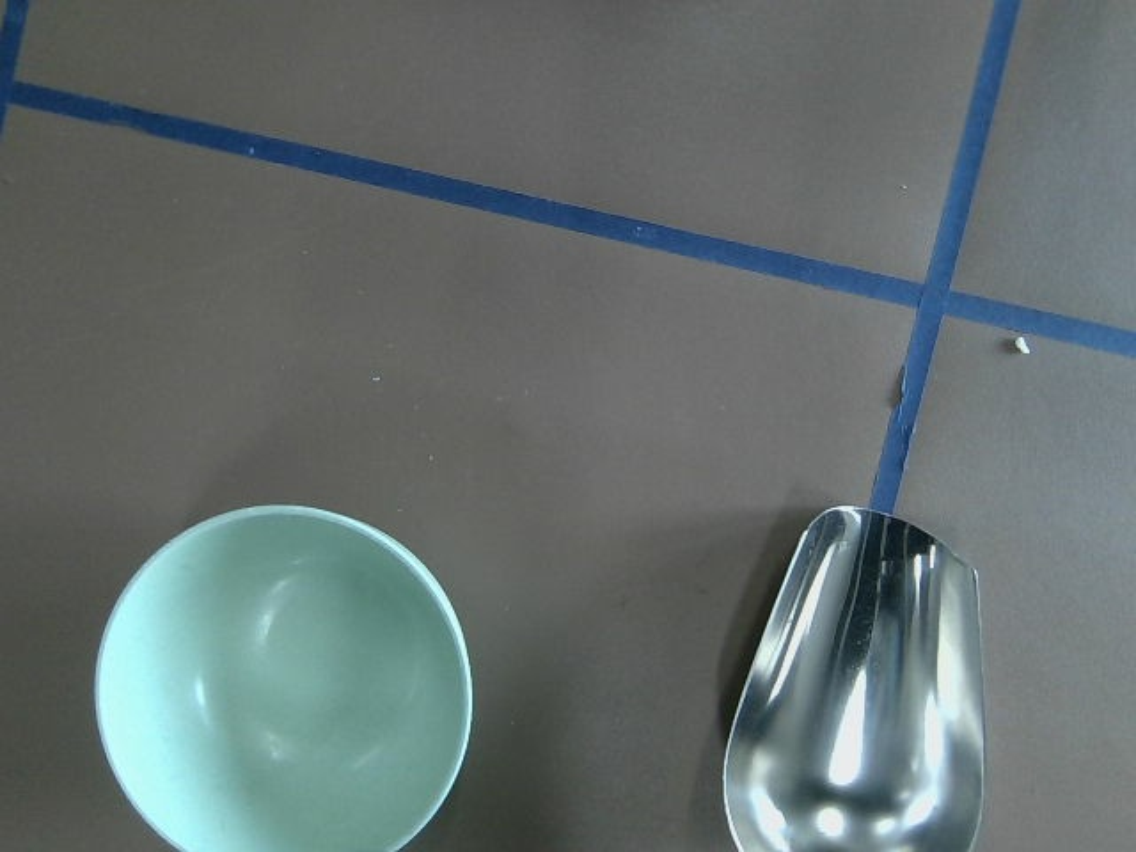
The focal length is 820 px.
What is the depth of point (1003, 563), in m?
0.335
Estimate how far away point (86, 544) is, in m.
0.349
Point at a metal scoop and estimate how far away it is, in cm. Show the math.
Location: (858, 741)
Endpoints: (748, 679), (980, 679)
Size in pixels = 980 - 748 = 232 px
True size ≈ 9.2 cm
Distance = focal length × true size / size in pixels = 820 × 9.2 / 232 = 32.5 cm
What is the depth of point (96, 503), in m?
0.348
